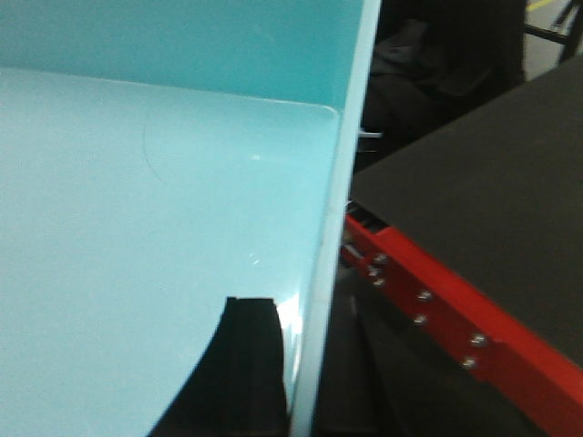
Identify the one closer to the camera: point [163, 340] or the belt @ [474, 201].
Point [163, 340].
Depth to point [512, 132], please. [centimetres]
Roughly 67.9 cm.
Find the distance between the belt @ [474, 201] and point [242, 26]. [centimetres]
Roughly 46.2 cm.
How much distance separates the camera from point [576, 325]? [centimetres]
Roughly 42.1 cm.
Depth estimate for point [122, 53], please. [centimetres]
Roughly 21.5 cm.
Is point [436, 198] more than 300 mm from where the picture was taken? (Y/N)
Y.
